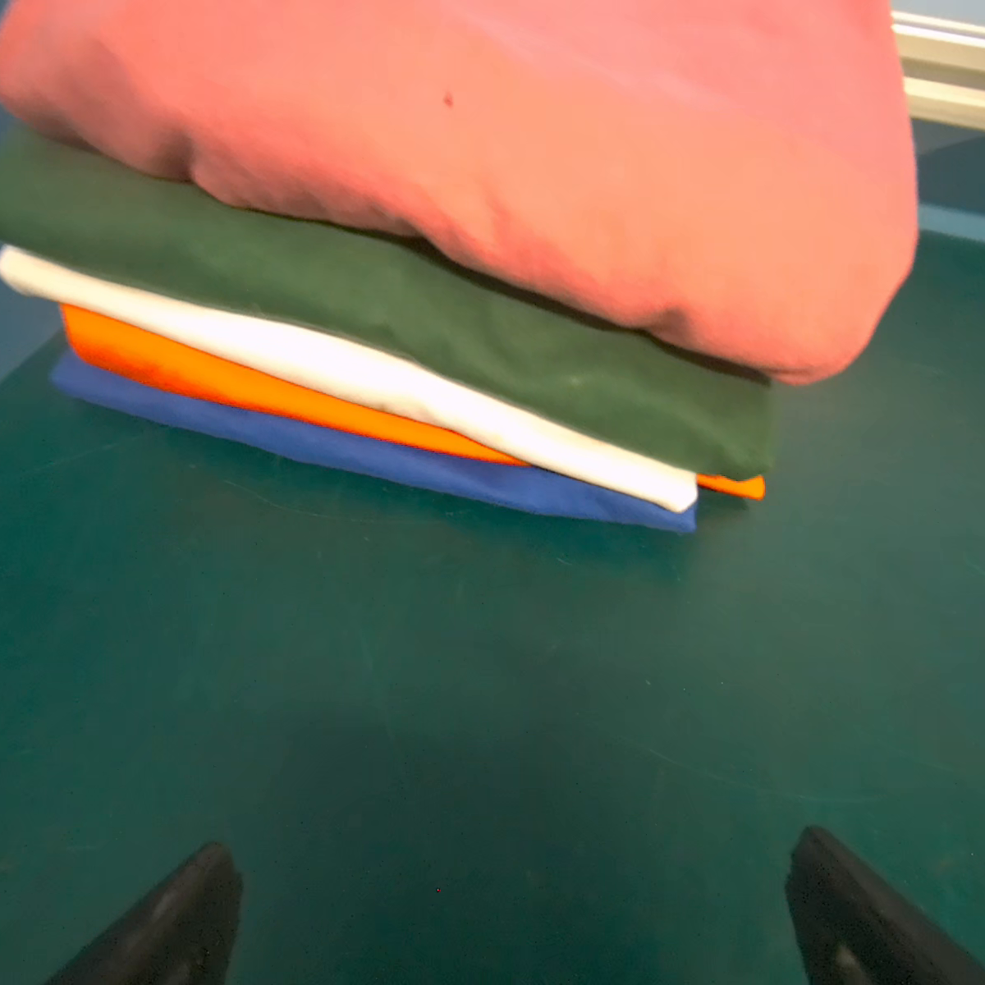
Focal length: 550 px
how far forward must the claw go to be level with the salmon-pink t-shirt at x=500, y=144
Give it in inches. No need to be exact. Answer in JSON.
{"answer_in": 3}
